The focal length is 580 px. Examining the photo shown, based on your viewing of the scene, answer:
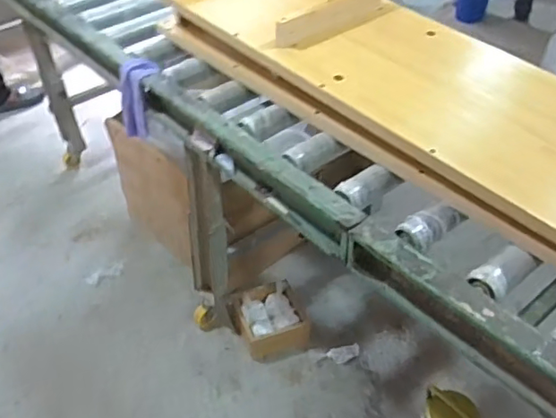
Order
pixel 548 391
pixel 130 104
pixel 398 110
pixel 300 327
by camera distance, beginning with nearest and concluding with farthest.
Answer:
pixel 548 391
pixel 398 110
pixel 130 104
pixel 300 327

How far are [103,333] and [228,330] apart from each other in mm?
390

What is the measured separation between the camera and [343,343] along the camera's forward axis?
67.42 inches

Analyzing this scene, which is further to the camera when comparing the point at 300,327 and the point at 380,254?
the point at 300,327

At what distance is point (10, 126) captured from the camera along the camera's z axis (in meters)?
2.487

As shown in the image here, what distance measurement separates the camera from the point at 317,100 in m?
1.185

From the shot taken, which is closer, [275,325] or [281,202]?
[281,202]

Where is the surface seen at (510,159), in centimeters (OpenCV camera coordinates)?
(42.4, -8.7, 108.2)

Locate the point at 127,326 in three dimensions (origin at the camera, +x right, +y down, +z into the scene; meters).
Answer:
(-0.471, 0.367, 1.760)

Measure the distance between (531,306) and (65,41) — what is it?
1452mm

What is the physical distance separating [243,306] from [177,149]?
0.530 m

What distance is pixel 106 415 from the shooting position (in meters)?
1.533

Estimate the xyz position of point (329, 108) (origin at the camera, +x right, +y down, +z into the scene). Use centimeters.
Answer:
(10.1, -19.5, 117.6)

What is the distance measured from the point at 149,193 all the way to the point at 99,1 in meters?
0.580

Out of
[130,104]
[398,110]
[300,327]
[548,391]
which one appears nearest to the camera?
[548,391]

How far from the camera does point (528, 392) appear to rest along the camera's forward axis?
856mm

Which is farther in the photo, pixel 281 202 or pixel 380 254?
pixel 281 202

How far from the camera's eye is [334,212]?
101.7 cm

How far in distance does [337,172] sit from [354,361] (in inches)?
22.32

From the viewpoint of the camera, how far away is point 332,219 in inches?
40.11

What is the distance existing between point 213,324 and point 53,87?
1.073 metres

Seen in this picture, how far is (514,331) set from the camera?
0.866m

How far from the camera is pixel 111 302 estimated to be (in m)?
1.813
